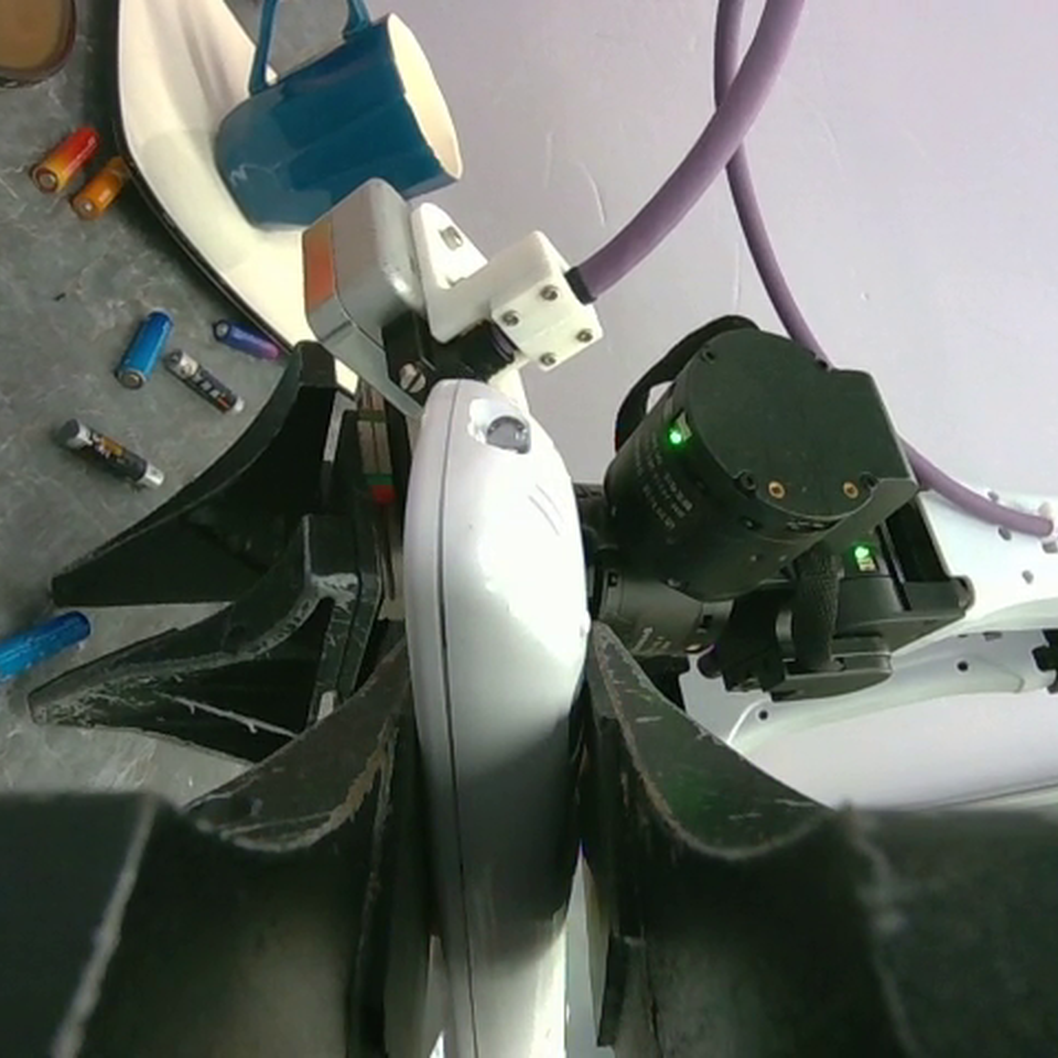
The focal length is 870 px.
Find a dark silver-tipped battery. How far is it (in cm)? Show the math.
Location: (80, 439)
Endpoints: (61, 427), (159, 483)
Apparent span = √((159 - 61)² + (483 - 427)²) = 113 px
Actual span ≈ 4.2 cm
Distance from the camera = focal length × actual span / apparent span = 870 × 4.2 / 113 = 32.3 cm
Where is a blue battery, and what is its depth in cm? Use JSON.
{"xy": [20, 651], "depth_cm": 25.0}
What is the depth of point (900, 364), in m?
0.774
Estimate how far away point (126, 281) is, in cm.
36.3
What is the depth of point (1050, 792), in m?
0.793
